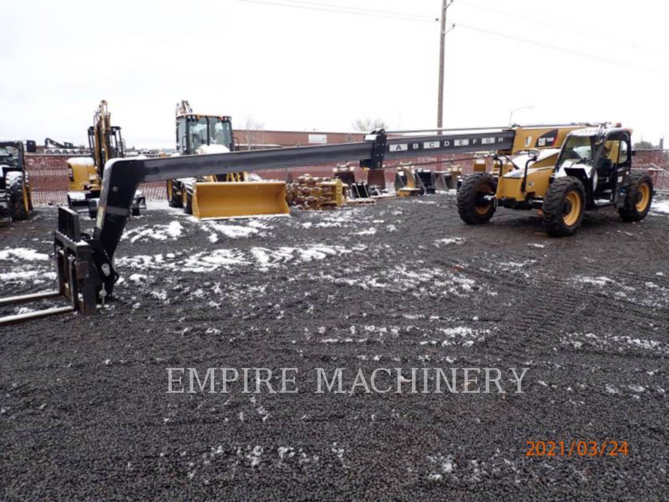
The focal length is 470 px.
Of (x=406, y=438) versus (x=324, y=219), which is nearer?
(x=406, y=438)

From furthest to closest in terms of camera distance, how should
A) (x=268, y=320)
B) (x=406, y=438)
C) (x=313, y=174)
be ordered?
(x=313, y=174), (x=268, y=320), (x=406, y=438)

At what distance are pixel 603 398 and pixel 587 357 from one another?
69 centimetres

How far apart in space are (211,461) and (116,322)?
2528 millimetres

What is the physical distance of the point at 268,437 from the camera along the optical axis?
2.86 metres

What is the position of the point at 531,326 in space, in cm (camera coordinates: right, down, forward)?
(194, 74, 460)

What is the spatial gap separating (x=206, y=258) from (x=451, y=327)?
4363 millimetres

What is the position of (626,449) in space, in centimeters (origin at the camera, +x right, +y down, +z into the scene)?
(172, 117, 274)

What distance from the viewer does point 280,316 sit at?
486cm

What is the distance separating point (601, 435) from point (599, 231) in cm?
791

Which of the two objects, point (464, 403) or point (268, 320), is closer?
point (464, 403)

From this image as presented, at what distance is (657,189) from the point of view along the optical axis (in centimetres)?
1758

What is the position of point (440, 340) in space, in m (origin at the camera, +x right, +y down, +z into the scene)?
(0.96, 0.81, 4.23)

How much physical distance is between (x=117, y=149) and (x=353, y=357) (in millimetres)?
11568

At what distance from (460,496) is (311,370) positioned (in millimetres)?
1576

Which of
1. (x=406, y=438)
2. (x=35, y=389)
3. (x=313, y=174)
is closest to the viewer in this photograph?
(x=406, y=438)

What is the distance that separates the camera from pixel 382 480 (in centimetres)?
250

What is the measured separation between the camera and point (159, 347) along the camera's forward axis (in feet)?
13.4

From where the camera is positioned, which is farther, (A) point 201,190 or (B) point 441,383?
(A) point 201,190

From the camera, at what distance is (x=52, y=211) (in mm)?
14117

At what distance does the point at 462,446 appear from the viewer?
9.09 ft

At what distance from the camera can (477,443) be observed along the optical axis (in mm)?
2799

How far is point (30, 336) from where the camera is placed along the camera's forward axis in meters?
4.31
